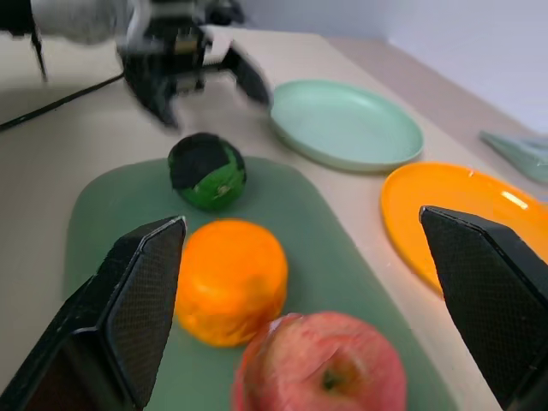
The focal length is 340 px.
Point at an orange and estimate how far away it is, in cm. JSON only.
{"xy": [233, 273], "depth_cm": 18.1}
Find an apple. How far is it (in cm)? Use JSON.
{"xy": [322, 361], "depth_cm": 14.3}
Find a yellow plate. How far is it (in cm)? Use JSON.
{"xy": [454, 187], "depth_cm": 36.1}
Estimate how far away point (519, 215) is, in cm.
33.6
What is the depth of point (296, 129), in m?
0.40
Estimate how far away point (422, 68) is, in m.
0.68
